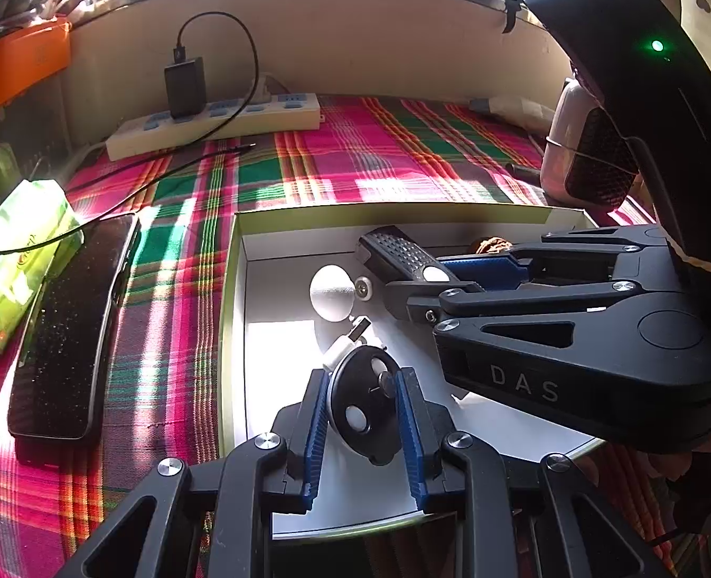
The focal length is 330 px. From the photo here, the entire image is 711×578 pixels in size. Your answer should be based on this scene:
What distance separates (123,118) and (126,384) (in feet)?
1.429

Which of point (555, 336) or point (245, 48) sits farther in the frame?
point (245, 48)

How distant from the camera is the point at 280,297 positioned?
16.7 cm

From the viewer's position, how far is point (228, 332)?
118 mm

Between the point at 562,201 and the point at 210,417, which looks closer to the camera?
the point at 210,417

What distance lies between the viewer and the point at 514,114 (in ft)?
1.329

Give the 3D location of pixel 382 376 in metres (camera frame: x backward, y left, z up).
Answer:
(-0.119, -0.010, -0.033)

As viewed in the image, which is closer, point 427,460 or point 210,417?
point 427,460

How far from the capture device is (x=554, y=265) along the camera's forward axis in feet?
0.410

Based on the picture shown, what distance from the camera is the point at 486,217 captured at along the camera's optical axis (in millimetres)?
190

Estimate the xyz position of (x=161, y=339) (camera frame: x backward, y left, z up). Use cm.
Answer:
(-14.6, 10.0, -2.6)

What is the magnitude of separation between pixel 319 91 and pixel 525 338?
1.556 feet

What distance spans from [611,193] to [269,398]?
0.356m

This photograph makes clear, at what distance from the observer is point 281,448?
0.075m

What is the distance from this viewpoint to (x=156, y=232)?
19.8 centimetres

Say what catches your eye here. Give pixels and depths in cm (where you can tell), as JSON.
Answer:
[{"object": "phone", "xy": [66, 328]}, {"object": "black disc", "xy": [365, 404], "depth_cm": 11.0}, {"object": "tissue pack", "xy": [8, 264]}]

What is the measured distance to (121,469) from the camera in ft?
0.327
